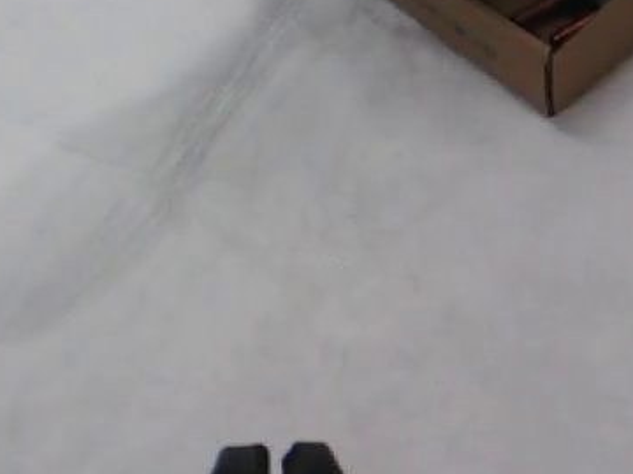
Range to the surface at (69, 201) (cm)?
About 49.7 cm.

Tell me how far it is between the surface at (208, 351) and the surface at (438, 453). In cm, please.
About 12.3 cm.

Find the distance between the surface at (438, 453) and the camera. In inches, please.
About 14.8 in.

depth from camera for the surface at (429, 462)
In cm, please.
About 37.6 cm.

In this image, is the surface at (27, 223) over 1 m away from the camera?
No.

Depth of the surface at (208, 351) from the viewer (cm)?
About 42.8 cm.

